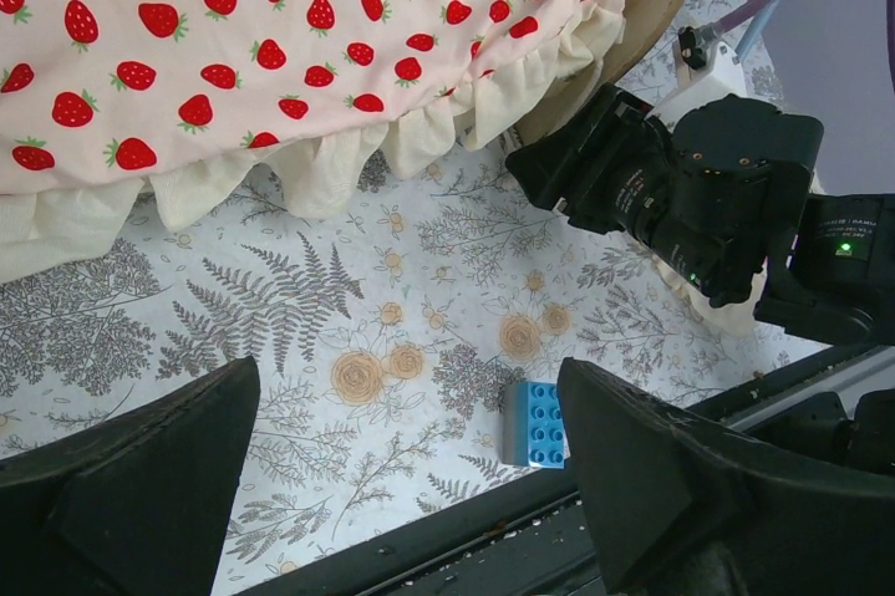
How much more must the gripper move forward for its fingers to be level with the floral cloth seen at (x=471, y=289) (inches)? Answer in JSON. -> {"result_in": 8.7}
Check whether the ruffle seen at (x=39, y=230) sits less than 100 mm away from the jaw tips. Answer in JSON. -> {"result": false}
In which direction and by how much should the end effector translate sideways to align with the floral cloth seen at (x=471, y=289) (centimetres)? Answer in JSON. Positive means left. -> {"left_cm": -4.8}
